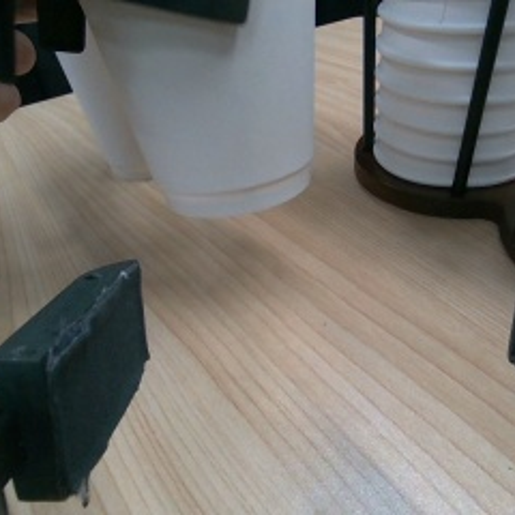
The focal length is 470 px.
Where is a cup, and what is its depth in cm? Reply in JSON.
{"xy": [213, 78], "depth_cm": 14.1}
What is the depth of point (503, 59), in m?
0.194
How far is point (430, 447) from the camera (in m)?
0.145
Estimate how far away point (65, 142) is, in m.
0.347
